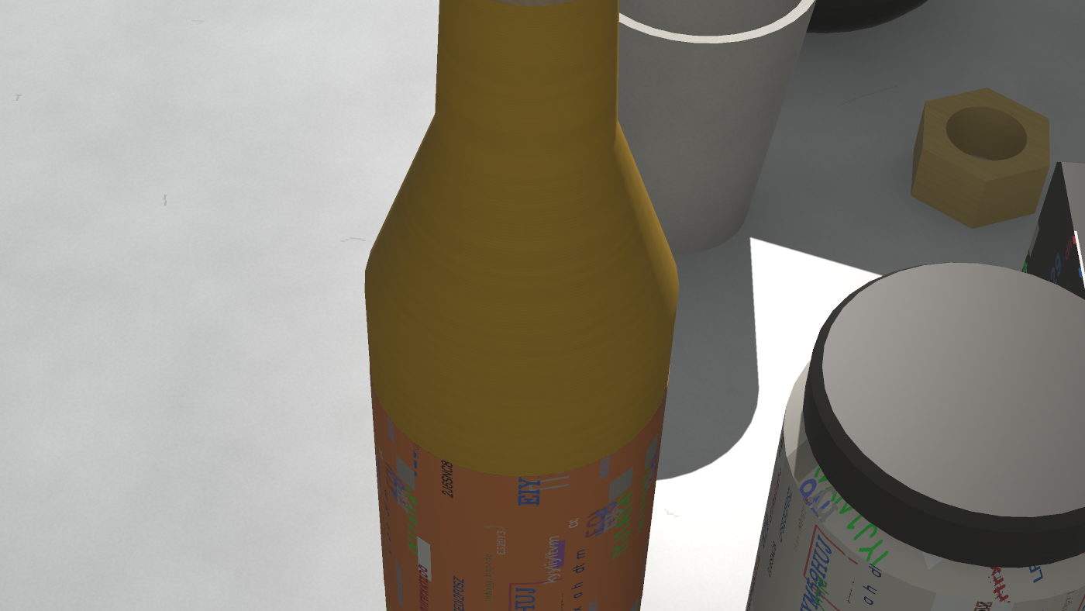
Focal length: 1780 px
Q: Depth reading at the nut at pixel (986, 137)?
(A) 19.1 centimeters
(B) 56.7 centimeters
(C) 32.9 centimeters
(D) 97.7 centimeters
A: (B) 56.7 centimeters
Q: Relative to the camera, is point (1027, 395) nearer than point (684, 315)?
(A) Yes
(B) No
A: (A) Yes
Q: How far is the nut at pixel (986, 137) to point (1074, 573)?
(A) 96.8 centimeters
(B) 187.2 centimeters
(C) 25.9 centimeters
(D) 50.0 centimeters
A: (C) 25.9 centimeters
